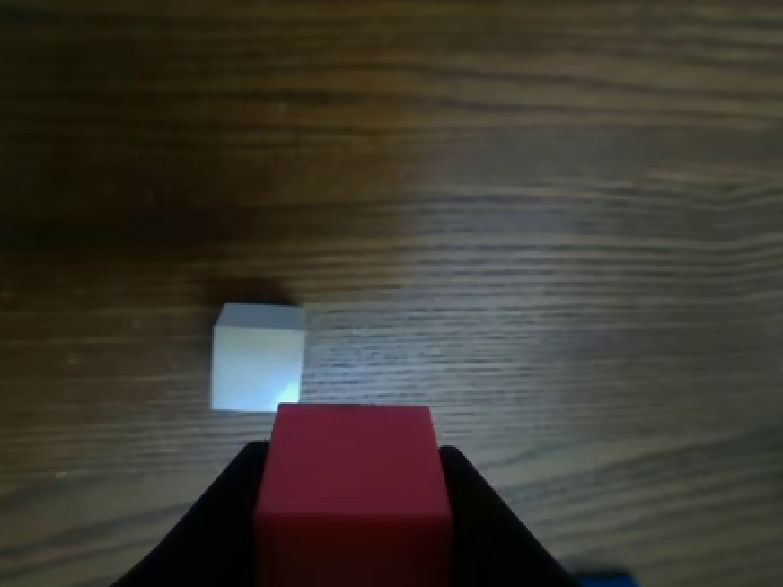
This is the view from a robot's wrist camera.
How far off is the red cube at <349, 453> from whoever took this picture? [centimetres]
Approx. 8.5 cm
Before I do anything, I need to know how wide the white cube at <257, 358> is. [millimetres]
Approx. 27 mm
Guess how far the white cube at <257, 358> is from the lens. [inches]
Approx. 6.8 in
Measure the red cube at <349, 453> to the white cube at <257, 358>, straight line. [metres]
Approx. 0.093 m
